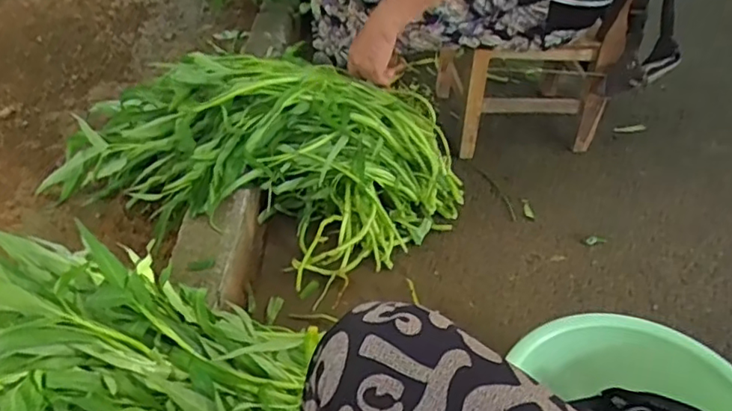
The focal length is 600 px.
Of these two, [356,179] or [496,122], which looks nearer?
[356,179]

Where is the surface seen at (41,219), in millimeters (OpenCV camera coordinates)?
(-605, 26, 1122)

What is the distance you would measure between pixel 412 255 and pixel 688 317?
487mm

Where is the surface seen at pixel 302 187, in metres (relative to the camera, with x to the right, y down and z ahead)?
(-0.118, -0.033, 1.119)

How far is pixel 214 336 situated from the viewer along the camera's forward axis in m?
0.743

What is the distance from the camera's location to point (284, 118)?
3.484ft

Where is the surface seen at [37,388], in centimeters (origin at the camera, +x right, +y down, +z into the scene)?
(-32.8, 18.3, 60.0)

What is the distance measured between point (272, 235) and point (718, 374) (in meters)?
0.761

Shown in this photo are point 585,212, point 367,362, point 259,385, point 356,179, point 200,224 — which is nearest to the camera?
point 367,362

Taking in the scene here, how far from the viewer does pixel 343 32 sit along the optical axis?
44.26 inches

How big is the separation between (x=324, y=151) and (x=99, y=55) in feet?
3.017

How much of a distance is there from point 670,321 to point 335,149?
25.88 inches

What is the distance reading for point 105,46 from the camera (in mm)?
1691

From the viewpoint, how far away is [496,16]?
3.892 ft

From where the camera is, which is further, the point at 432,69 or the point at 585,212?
the point at 432,69

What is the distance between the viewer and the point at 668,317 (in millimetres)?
1043

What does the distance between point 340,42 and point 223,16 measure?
0.903m

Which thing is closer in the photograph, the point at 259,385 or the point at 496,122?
the point at 259,385

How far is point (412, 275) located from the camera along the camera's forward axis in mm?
1082

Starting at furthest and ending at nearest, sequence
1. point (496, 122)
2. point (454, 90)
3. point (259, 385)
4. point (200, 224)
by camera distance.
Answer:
1. point (454, 90)
2. point (496, 122)
3. point (200, 224)
4. point (259, 385)

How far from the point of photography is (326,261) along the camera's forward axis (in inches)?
42.75

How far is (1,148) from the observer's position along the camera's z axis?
1298mm

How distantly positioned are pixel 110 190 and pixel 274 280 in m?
0.375
